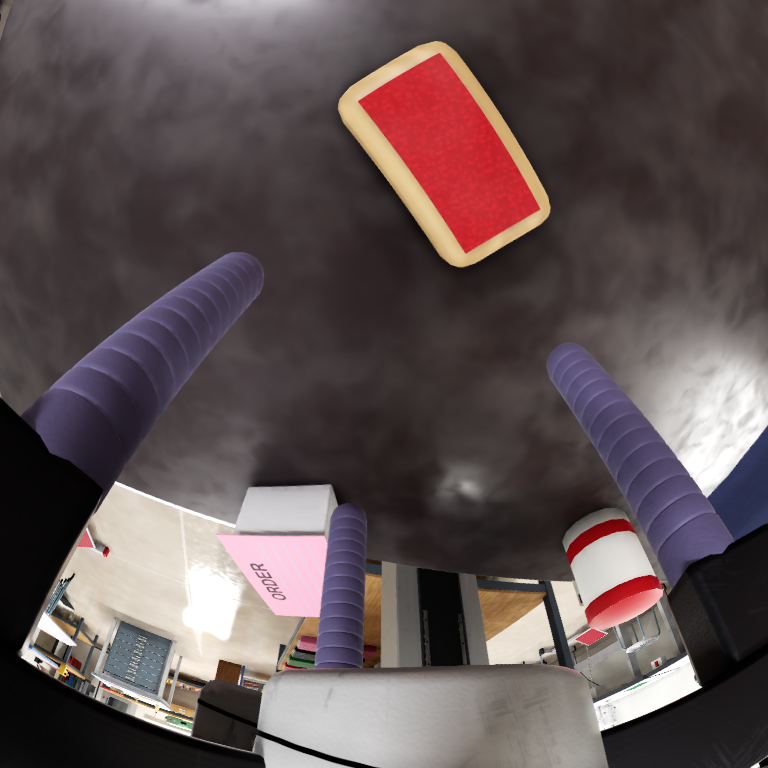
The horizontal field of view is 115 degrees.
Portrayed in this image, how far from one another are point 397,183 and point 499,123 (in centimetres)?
5.2

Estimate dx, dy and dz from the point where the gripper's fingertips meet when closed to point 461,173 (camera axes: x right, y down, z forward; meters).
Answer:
(0.030, -0.090, -0.003)

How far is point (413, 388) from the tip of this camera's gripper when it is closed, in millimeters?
97

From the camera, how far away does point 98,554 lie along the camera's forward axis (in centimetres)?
210.1

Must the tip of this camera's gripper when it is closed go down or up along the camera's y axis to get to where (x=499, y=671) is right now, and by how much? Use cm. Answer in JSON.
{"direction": "down", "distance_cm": 2.9}

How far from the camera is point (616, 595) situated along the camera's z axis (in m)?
0.236

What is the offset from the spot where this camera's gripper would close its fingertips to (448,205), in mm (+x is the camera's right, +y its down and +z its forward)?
(25, -78, 5)

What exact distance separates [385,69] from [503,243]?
0.092 m

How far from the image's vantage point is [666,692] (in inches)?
71.67

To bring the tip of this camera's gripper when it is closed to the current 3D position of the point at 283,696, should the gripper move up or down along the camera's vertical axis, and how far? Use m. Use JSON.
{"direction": "down", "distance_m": 0.031}

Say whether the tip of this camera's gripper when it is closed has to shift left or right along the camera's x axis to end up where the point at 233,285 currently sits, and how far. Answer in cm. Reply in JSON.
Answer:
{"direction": "left", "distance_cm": 3.9}

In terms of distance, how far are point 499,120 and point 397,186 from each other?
0.053m

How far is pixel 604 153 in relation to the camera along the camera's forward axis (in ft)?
0.514

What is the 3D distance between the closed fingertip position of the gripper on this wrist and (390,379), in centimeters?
9.3

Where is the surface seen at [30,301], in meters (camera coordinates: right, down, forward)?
(-0.268, -0.063, 0.198)

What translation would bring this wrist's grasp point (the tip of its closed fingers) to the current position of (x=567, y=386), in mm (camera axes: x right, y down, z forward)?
(56, -3, -30)

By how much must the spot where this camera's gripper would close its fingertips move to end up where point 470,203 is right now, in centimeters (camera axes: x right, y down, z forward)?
(3.5, -7.9, 0.4)

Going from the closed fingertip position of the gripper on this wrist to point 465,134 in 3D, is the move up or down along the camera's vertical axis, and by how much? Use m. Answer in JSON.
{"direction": "up", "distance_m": 0.104}

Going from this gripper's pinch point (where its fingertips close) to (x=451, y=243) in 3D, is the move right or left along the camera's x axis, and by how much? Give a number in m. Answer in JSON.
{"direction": "right", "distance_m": 0.028}

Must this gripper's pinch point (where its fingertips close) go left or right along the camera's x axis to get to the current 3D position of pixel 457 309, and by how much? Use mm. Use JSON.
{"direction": "right", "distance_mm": 40}
